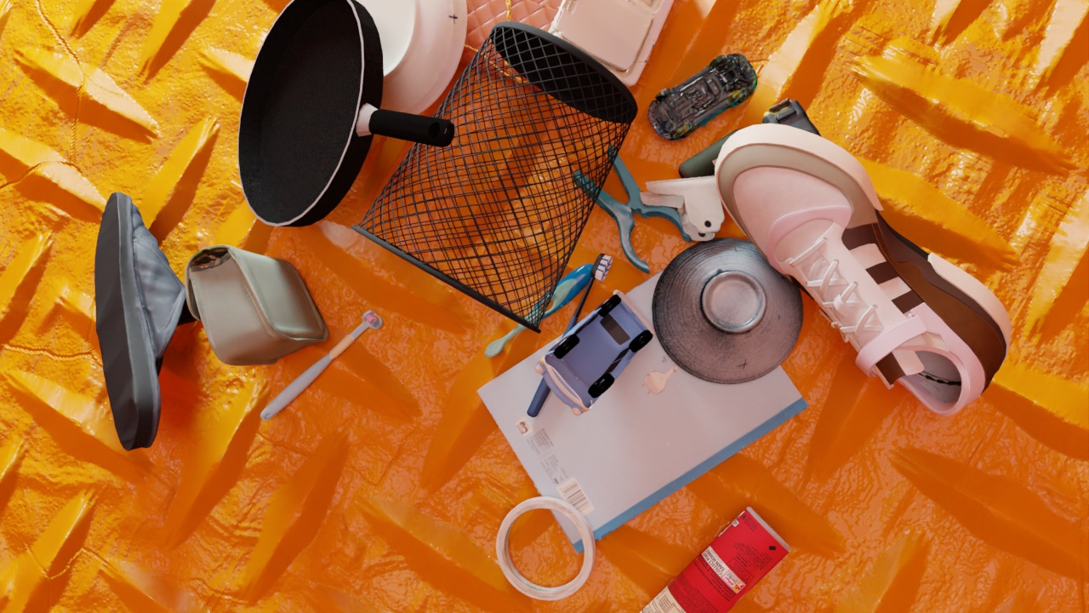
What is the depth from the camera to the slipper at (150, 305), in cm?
78.0
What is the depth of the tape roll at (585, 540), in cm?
71.9
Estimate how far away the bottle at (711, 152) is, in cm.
73.1
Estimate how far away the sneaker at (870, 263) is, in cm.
63.8
